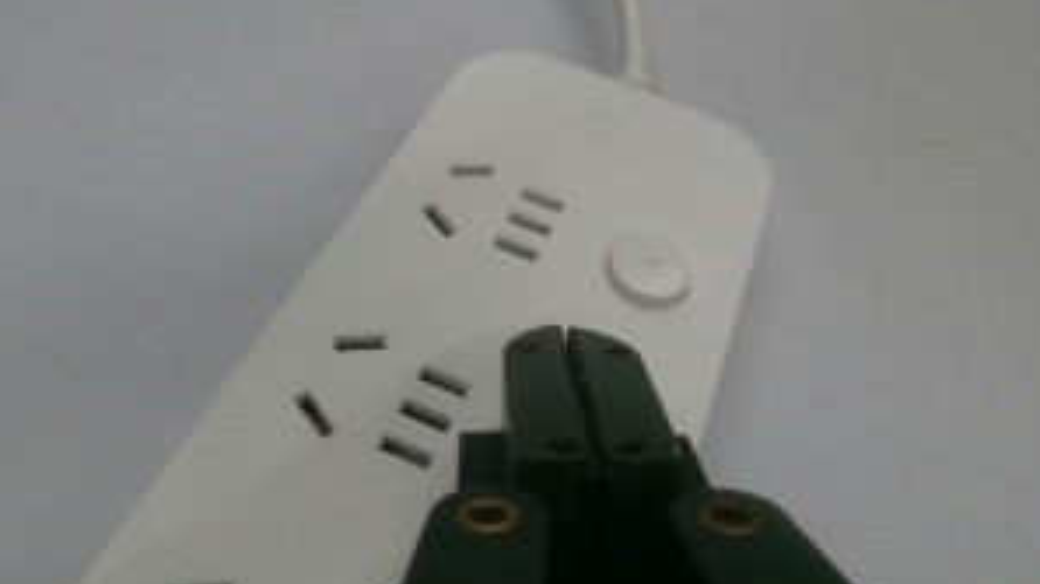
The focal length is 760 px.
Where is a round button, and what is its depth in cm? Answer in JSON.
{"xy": [649, 267], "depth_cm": 12.7}
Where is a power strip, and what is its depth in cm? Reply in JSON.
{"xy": [446, 389], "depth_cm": 11.4}
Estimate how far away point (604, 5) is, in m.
0.22
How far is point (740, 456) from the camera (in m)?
0.15
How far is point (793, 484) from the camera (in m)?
0.14
